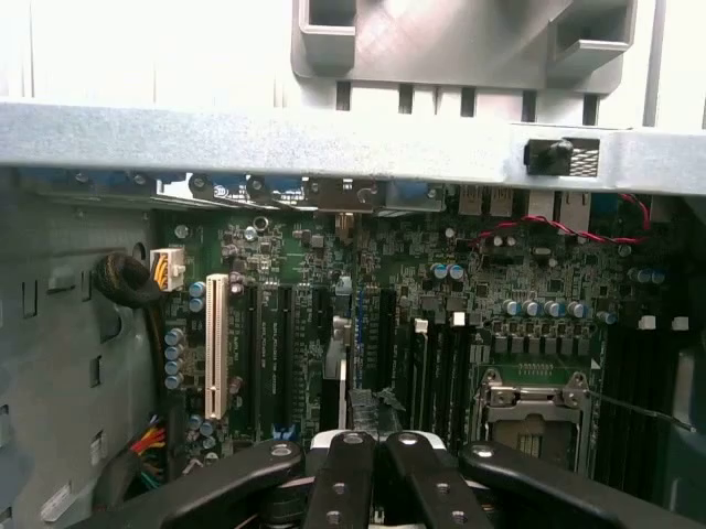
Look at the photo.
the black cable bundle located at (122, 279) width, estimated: 3.0 cm
